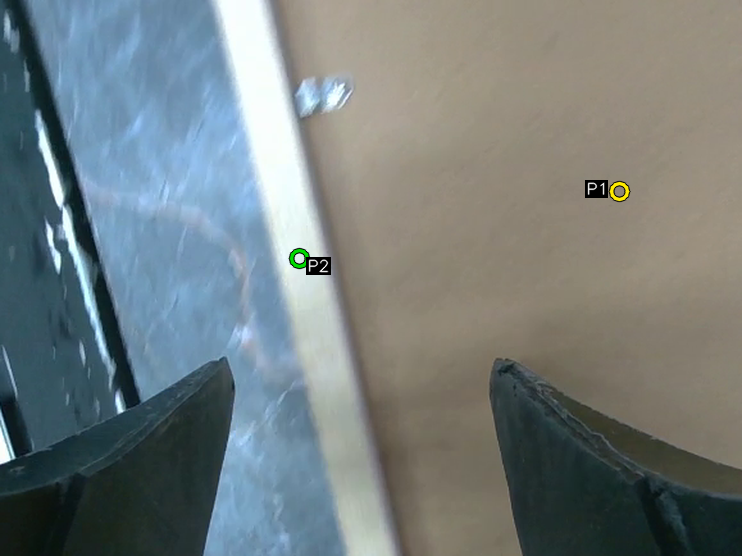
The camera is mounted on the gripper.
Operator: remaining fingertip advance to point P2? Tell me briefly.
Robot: 3.7 cm along the approach axis.
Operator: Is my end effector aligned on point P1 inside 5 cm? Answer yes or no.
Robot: No.
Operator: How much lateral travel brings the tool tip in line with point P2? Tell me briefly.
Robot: 1.9 cm to the left or so.
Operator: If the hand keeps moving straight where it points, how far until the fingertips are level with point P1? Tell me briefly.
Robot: Approximately 4.9 cm.
